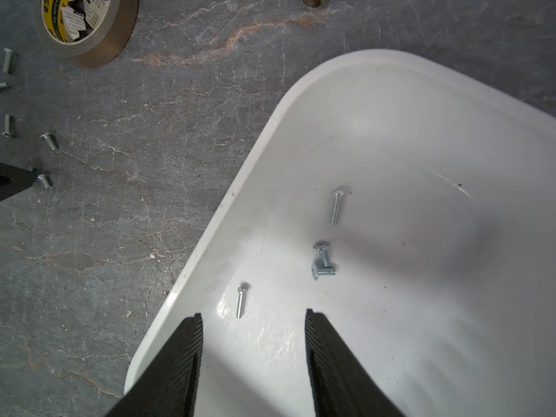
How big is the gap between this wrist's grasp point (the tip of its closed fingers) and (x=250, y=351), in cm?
10.3

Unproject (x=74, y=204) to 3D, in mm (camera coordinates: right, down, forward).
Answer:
(-200, -4, 208)

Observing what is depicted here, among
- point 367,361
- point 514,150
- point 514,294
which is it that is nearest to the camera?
point 514,150

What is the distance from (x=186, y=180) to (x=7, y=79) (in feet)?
0.809

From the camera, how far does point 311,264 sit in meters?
0.177

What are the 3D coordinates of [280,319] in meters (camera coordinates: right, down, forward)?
(0.001, 0.078, 0.180)

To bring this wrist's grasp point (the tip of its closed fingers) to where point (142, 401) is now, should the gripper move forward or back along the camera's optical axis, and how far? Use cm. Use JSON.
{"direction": "back", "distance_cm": 3.9}

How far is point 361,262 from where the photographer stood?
0.569ft

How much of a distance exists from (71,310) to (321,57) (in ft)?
1.007

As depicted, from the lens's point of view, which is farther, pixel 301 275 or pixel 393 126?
pixel 301 275

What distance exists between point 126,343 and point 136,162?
0.153m

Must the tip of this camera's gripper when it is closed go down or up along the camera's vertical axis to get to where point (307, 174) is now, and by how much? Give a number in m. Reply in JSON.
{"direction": "up", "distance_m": 0.072}

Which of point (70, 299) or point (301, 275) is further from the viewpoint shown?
point (70, 299)

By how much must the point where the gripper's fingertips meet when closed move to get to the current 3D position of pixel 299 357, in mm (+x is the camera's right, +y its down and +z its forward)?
(24, 54, 83)

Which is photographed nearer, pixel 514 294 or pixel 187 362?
pixel 187 362

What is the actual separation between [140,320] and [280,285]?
130mm

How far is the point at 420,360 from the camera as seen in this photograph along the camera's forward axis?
0.167 m

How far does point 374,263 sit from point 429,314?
0.045 meters

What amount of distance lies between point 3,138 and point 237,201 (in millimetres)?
300

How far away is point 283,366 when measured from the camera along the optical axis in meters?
0.180

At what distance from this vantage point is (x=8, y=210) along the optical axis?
0.218m

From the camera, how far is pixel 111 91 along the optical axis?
0.669ft

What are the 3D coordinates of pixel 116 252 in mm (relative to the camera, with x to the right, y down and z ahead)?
(-149, 37, 202)

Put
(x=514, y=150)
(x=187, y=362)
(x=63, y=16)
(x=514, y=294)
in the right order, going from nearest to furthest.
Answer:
(x=187, y=362) < (x=514, y=150) < (x=514, y=294) < (x=63, y=16)

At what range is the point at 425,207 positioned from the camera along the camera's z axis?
16.8cm

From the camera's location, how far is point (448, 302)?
166 millimetres

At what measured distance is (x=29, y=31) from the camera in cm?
21.9
